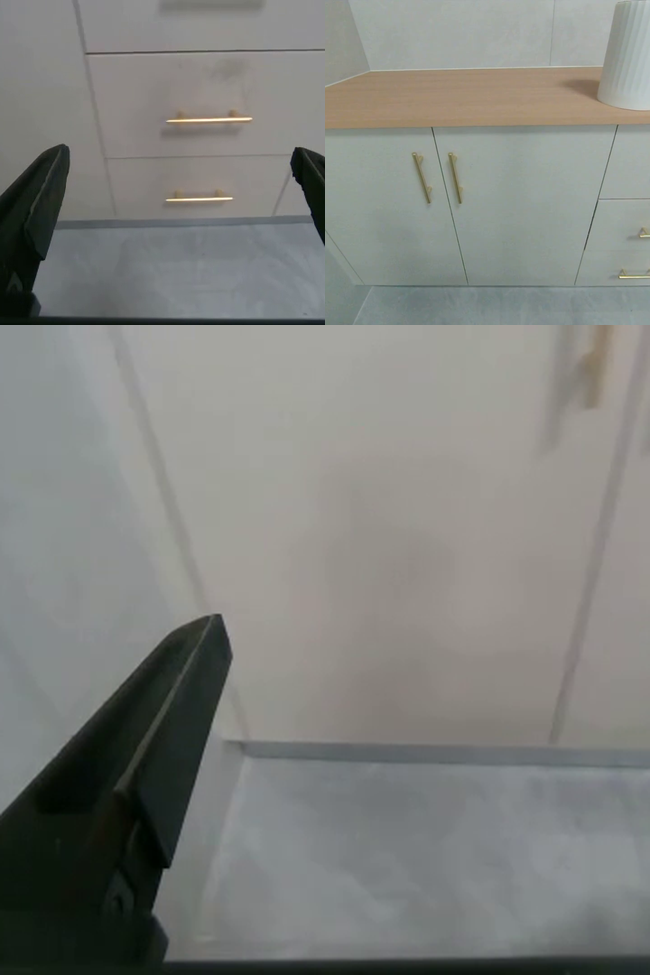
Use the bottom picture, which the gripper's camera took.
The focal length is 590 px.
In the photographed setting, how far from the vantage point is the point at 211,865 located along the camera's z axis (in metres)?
0.766

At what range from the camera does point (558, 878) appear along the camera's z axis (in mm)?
706

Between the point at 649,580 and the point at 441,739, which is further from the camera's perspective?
the point at 441,739

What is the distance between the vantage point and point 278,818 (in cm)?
81.0

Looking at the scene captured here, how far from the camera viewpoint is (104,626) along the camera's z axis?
52.6cm

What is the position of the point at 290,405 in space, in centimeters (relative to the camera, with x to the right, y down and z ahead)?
(-2.6, -19.0, 46.8)

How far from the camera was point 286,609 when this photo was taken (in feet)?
1.998

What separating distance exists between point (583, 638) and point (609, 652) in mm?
39

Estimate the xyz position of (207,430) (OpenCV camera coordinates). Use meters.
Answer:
(-0.094, -0.177, 0.495)

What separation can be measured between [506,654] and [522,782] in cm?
27.1

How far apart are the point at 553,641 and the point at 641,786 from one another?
33.6cm

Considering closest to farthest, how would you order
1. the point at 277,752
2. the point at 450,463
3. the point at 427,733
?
the point at 450,463
the point at 427,733
the point at 277,752

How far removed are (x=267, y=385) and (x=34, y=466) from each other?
175 mm

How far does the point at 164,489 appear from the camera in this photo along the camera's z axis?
54.5 centimetres

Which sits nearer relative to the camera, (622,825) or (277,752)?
(622,825)

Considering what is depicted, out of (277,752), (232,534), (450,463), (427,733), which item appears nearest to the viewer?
(450,463)

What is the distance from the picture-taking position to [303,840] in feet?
2.578

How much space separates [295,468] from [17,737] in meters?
0.290

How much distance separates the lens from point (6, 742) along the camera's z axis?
41.7 cm

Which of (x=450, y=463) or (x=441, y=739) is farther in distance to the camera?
(x=441, y=739)

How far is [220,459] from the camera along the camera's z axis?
1.673 feet

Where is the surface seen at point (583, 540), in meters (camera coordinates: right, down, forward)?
(0.235, -0.100, 0.512)

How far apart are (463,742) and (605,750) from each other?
7.33 inches
